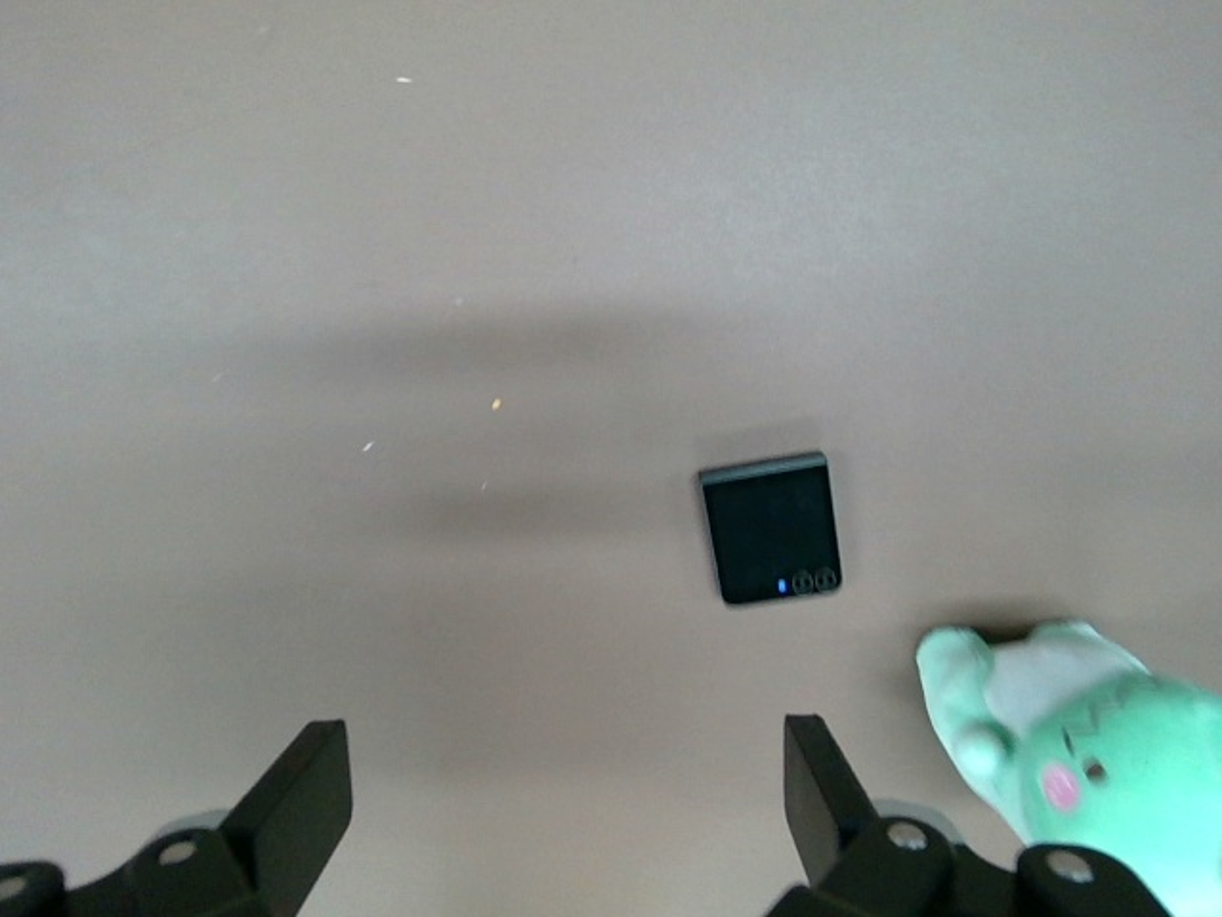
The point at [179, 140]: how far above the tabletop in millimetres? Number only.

0

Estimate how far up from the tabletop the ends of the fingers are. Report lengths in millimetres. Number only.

275

